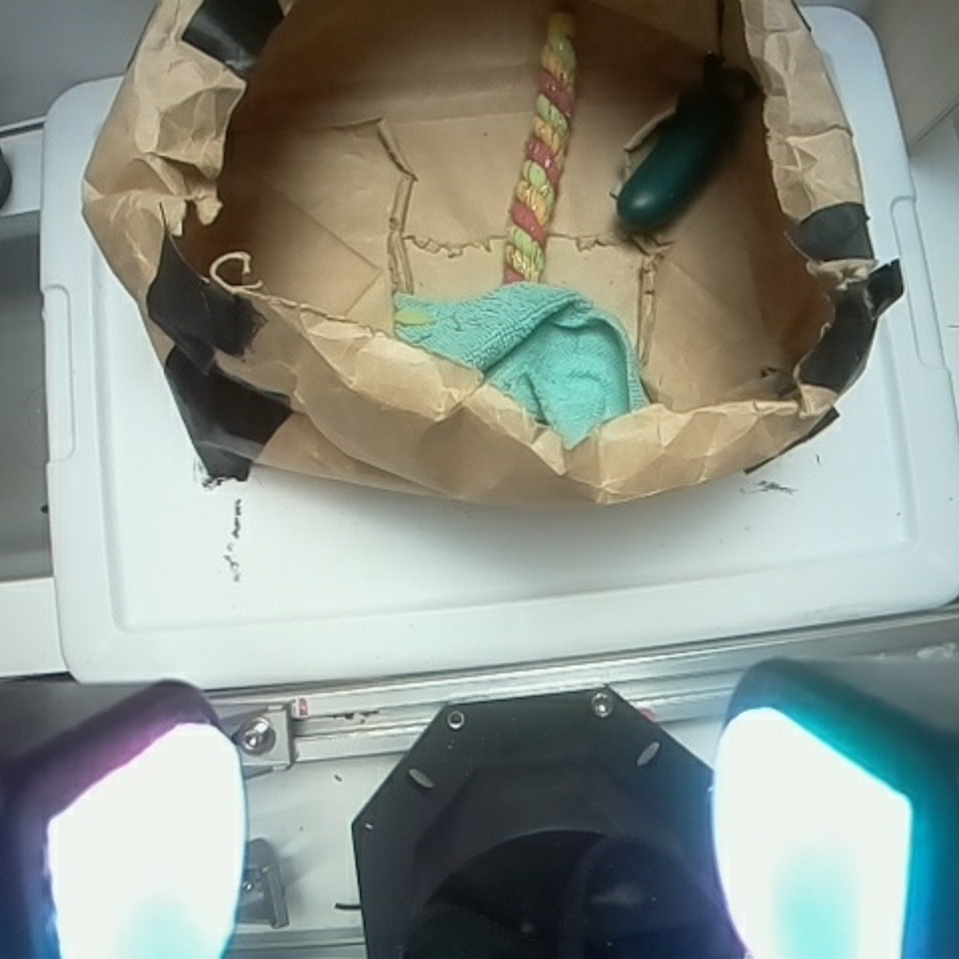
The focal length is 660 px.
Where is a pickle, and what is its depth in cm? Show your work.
Location: (678, 166)
Edges: (654, 131), (711, 179)
Apparent span = √((711 − 654)² + (179 − 131)²) = 75 px
Physical span ≈ 3.2 cm
Distance = focal length × physical span / apparent span = 660 × 3.2 / 75 = 28.2 cm
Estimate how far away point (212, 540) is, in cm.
28.7
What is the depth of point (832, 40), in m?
0.288
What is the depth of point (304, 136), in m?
0.299
